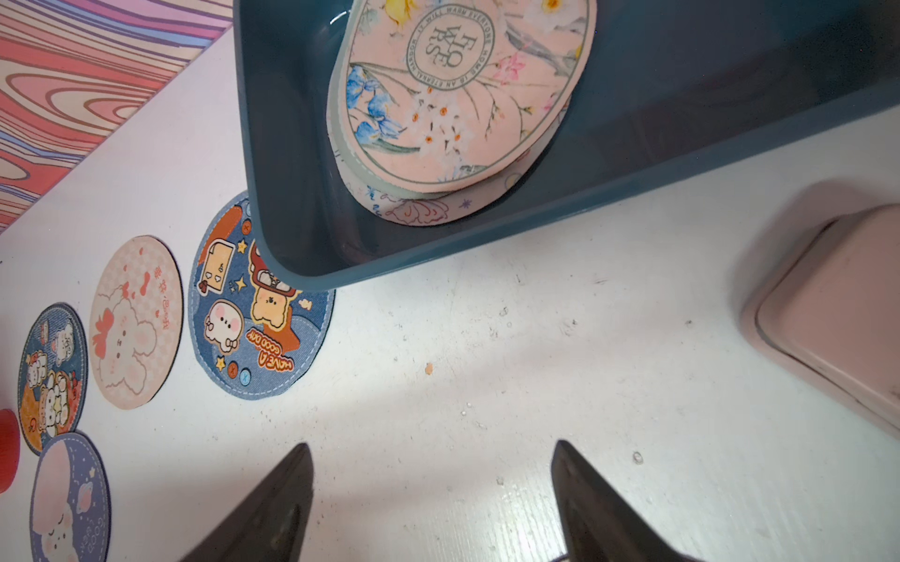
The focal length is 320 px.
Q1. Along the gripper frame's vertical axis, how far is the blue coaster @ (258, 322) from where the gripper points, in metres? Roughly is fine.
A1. down 0.07 metres

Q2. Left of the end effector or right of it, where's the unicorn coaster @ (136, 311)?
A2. left

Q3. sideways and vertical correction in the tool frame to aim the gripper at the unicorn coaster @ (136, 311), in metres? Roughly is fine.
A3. left 0.34 metres, then down 0.10 metres

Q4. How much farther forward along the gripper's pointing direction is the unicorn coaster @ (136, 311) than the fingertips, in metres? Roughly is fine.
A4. 0.24 metres

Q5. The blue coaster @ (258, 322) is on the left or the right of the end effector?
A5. left

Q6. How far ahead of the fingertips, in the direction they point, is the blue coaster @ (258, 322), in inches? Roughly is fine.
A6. 7 inches

